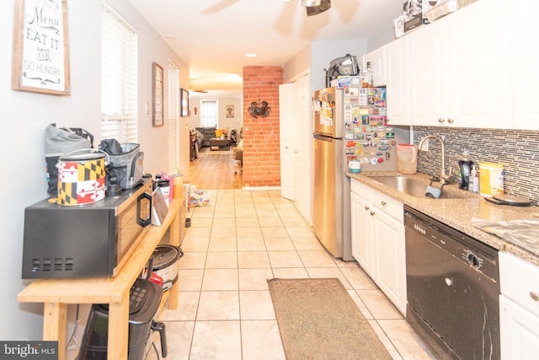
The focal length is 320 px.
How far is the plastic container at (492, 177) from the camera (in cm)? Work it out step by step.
Edge pixels: (490, 162), (490, 196)
Real size ≈ 20.9 cm
Size in pixels = 196 - 162 = 34 px
Distance = focal length * real size / size in pixels = 320 * 20.9 / 34 = 196.7 cm
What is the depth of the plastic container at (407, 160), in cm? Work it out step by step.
Edge pixels: (406, 143), (406, 174)
Real size ≈ 27.9 cm
Size in pixels = 174 - 143 = 31 px
Distance = focal length * real size / size in pixels = 320 * 27.9 / 31 = 288.0 cm
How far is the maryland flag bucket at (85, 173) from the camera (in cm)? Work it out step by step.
Edge pixels: (82, 149), (82, 204)
Real size ≈ 21.6 cm
Size in pixels = 204 - 149 = 55 px
Distance = focal length * real size / size in pixels = 320 * 21.6 / 55 = 125.7 cm
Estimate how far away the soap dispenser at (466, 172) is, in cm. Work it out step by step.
Edge pixels: (465, 149), (465, 190)
Real size ≈ 28.1 cm
Size in pixels = 190 - 149 = 41 px
Distance = focal length * real size / size in pixels = 320 * 28.1 / 41 = 219.3 cm
